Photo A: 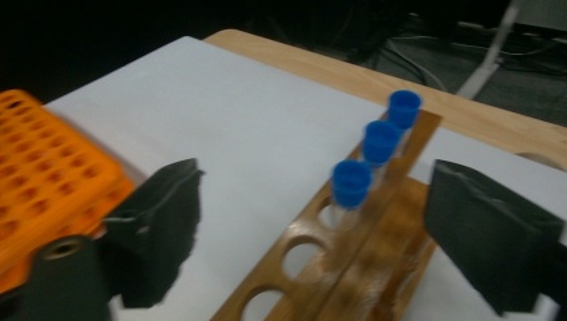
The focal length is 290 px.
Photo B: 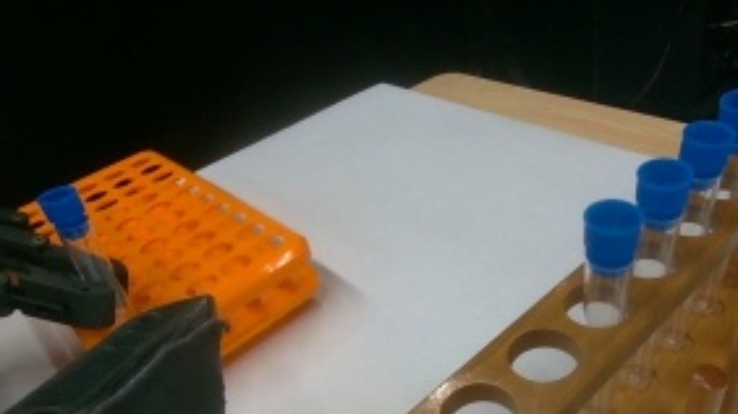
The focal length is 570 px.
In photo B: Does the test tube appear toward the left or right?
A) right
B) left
B) left
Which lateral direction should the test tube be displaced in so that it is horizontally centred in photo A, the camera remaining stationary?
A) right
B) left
B) left
